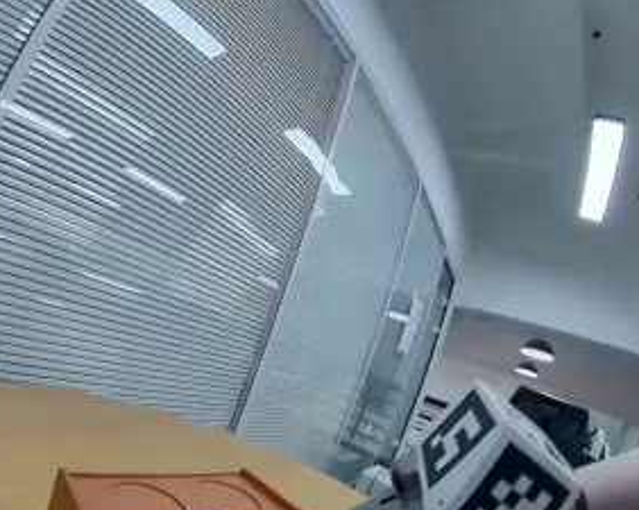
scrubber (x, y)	can't see any scrubber
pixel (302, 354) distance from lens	1.55 m
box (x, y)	(150, 506)
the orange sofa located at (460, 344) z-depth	not in the image
